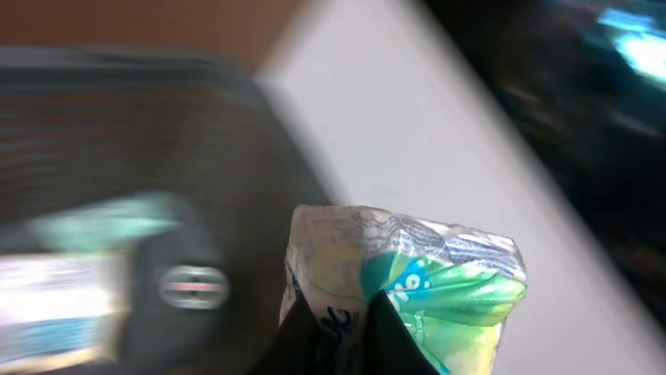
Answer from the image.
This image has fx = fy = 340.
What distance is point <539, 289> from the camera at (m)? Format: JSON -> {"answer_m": 0.527}
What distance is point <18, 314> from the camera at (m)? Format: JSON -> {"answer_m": 0.339}
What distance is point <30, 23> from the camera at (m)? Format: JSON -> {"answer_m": 0.534}
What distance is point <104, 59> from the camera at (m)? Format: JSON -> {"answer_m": 0.303}
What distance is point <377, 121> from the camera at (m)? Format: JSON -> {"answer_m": 0.650}
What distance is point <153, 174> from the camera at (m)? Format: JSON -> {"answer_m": 0.448}
